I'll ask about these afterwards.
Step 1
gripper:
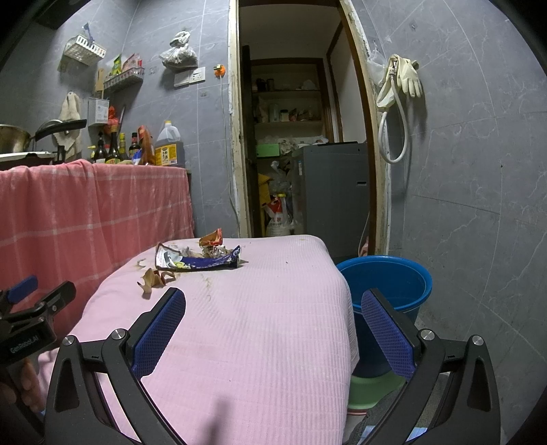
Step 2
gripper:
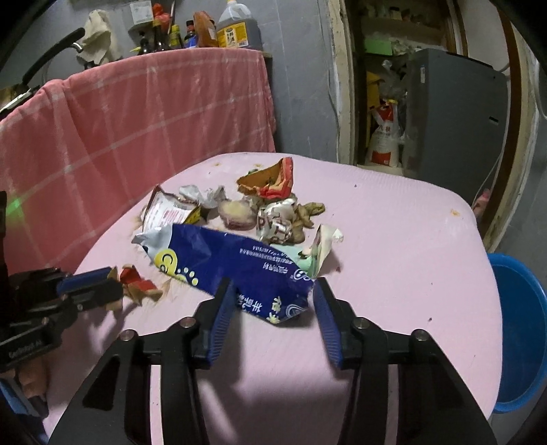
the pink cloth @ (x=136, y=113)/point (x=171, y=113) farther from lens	point (x=171, y=113)
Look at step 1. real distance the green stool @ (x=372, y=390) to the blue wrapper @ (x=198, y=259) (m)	0.566
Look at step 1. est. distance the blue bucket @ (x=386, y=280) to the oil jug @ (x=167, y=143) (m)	1.010
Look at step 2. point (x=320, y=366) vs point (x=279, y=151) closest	point (x=320, y=366)
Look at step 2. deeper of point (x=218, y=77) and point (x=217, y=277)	point (x=218, y=77)
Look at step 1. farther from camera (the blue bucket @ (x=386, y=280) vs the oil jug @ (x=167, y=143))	oil jug
